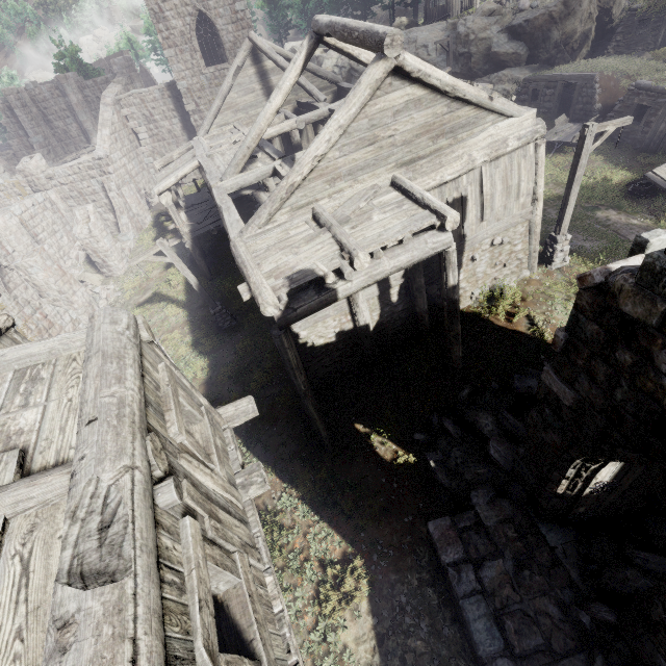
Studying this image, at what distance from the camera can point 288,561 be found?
8859mm

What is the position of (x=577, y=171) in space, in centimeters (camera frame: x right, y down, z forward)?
(794, -527, 1084)

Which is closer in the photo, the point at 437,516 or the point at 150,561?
the point at 150,561

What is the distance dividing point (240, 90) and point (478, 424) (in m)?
19.7

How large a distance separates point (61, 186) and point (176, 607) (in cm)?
2997

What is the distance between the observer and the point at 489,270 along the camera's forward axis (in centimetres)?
1200

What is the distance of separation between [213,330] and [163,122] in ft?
66.0

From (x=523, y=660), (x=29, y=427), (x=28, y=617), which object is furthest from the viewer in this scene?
(x=523, y=660)

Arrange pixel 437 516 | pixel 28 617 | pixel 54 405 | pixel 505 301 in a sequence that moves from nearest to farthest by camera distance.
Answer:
pixel 28 617 < pixel 54 405 < pixel 437 516 < pixel 505 301

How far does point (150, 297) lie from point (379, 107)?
16.4m

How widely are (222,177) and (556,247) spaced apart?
1236cm

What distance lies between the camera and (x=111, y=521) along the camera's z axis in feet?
7.50

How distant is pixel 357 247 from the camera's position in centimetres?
719

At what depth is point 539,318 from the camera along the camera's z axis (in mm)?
11461

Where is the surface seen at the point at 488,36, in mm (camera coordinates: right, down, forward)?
(11986, -22810, 25656)

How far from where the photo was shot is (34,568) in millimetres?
2311

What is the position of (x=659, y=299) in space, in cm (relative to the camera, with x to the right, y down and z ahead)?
(339, -35, 346)

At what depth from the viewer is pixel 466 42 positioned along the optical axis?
26391mm

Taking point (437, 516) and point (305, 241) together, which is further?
point (437, 516)

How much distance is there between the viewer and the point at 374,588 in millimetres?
7953

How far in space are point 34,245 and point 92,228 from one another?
5.10 m

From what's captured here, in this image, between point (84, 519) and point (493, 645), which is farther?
point (493, 645)

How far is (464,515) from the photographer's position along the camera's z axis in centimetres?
768
